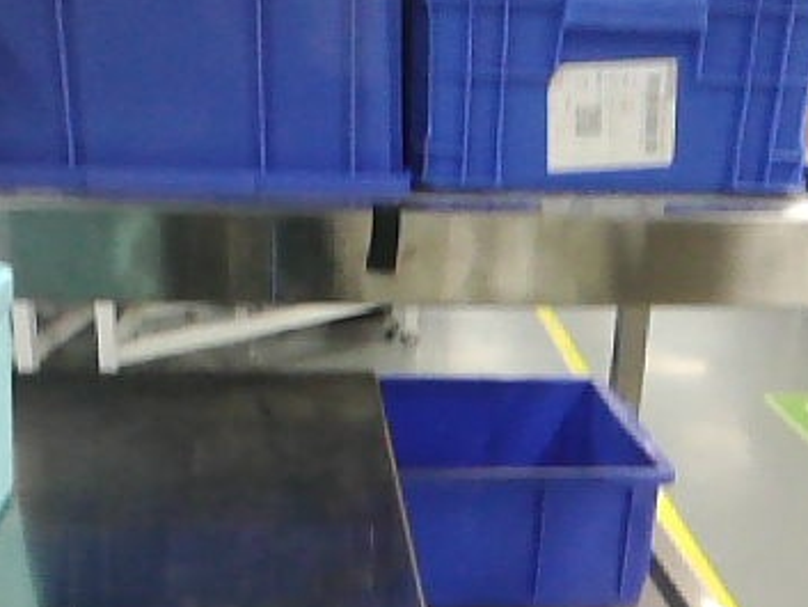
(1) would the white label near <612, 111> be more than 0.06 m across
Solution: Yes
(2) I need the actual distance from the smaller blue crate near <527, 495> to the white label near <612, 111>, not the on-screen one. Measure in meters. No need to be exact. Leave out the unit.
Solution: 0.45
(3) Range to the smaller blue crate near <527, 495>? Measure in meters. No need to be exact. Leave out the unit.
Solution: 1.17
